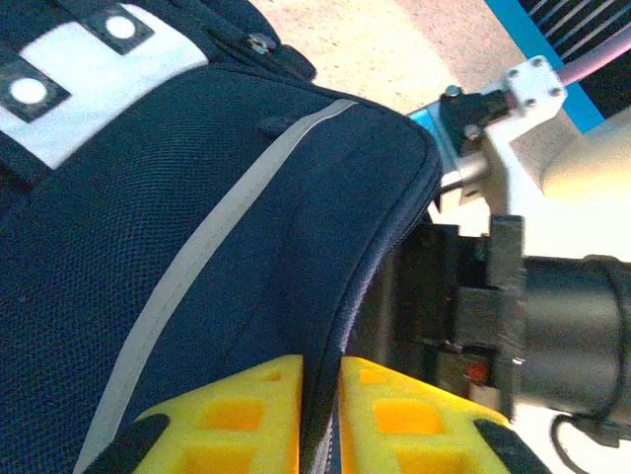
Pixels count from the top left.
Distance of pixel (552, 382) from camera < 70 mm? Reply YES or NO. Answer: NO
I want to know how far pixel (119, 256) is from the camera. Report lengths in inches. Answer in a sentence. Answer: Pixel (119, 256) is at a depth of 6.1 in.
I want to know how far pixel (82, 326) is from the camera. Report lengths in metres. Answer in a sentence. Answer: The z-distance from the camera to pixel (82, 326) is 0.149 m.
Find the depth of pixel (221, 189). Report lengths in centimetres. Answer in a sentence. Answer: Measured from the camera, pixel (221, 189) is 16.2 cm away.
